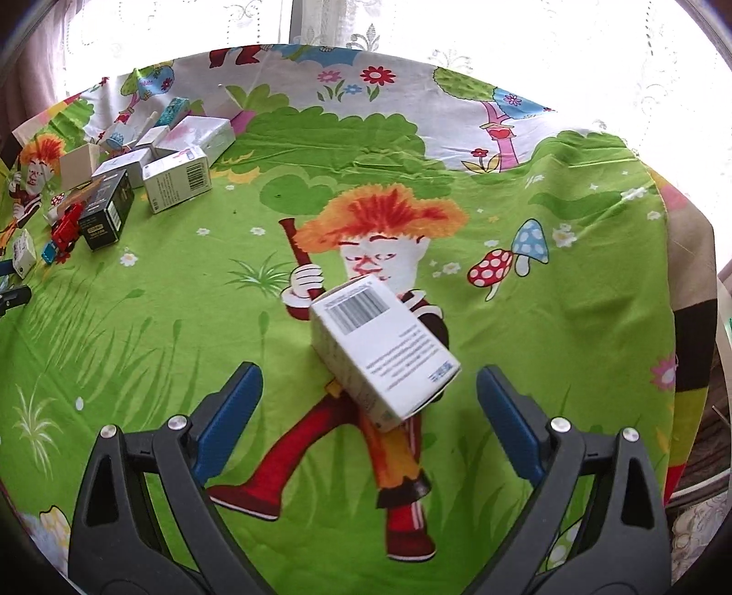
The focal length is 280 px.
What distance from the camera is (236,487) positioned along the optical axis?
3.99 inches

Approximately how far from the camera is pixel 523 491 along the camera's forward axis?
0.090 meters

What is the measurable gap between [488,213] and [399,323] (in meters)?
0.127

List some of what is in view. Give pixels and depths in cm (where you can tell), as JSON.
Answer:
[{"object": "white barcode box", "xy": [382, 346], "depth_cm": 12.3}, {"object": "toy truck", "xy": [67, 229]}]

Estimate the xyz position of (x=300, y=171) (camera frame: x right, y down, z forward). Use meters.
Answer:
(-0.070, -0.112, 0.258)

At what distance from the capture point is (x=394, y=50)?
284 millimetres

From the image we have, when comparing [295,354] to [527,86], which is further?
[527,86]

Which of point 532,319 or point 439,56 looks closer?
point 532,319

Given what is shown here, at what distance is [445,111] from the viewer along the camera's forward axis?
273 millimetres

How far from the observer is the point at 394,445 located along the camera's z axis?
130mm

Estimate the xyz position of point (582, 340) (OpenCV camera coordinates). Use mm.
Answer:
(117, 31, 122)

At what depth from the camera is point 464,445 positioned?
12.8cm

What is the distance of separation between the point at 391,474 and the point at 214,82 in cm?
50.2

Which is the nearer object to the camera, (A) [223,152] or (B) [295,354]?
(B) [295,354]

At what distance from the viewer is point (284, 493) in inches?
4.13

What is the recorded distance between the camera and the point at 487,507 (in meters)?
0.093

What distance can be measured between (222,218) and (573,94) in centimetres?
44.9

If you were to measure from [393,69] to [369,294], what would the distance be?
0.319m
